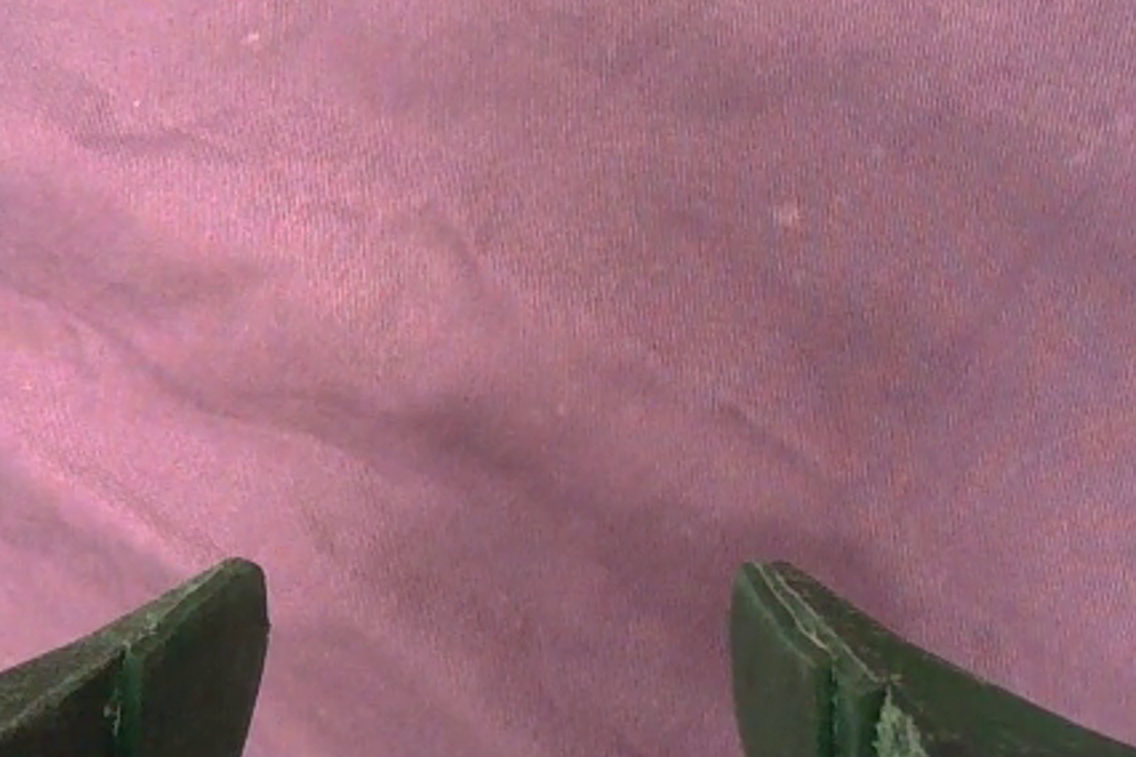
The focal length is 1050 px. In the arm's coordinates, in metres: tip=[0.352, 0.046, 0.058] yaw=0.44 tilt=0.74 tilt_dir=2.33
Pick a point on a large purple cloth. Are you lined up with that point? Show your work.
Large purple cloth: pixel (500, 225)
Where the gripper would land if lowered straight down: (561, 515)
Gap right in the image ≈ -0.011 m
Gap up in the image ≈ 0.049 m
Image right, in the arm's axes = (cos(yaw), sin(yaw)) = (cos(0.44), sin(0.44)) = (0.905, 0.426)
Image up, in the arm's axes = (-sin(yaw), cos(yaw)) = (-0.426, 0.905)
Move = gap right × image right + gap up × image up = -0.011 × (0.905, 0.426) + 0.049 × (-0.426, 0.905) = (-0.031, 0.040) m
Goal = tip + move = (0.352, 0.046) + (-0.031, 0.040) = (0.321, 0.086) m
Length of the move = √((-0.031)² + 0.040²) = 0.051 m
Lined up (within 0.02 m)? 0.051 ≥ 0.02, so no
